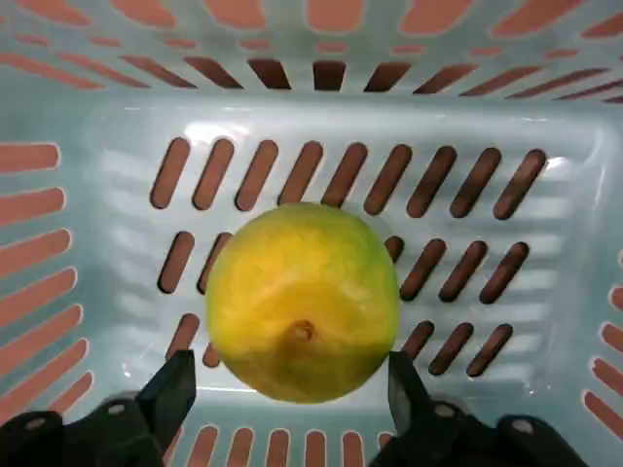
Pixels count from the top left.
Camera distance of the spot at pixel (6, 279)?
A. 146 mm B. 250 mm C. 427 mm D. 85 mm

A

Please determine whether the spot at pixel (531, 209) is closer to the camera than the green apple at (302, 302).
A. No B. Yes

A

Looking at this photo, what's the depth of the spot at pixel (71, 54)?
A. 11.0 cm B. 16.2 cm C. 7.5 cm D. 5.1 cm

A

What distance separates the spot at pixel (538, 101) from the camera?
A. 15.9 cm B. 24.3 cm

A

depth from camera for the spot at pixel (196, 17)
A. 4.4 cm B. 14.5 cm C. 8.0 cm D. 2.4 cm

C

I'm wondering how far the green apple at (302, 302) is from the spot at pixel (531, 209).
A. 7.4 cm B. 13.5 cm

B

